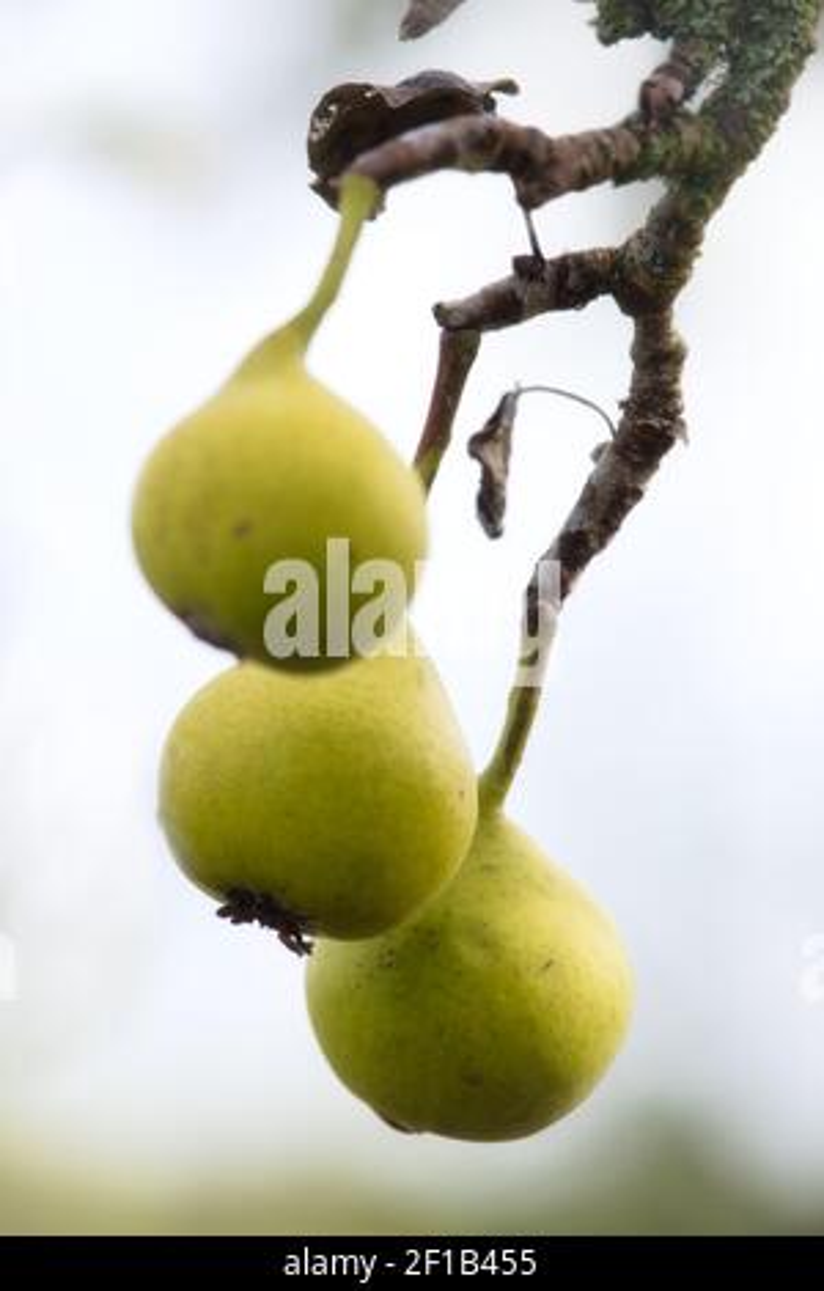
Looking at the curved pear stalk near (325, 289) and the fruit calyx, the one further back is the fruit calyx.
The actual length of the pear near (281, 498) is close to 6.1 cm.
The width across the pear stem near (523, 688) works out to 0.5 cm.
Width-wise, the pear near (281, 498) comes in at 3.7 cm.
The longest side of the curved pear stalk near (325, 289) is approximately 3.0 cm.
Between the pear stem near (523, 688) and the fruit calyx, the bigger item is the pear stem.
